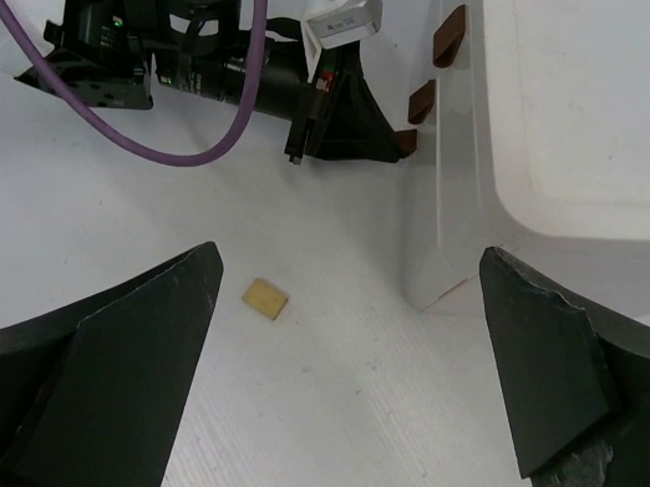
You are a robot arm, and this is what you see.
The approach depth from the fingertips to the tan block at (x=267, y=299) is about 11.5 centimeters.
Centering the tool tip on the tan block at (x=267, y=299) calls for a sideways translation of 8.1 centimeters left.
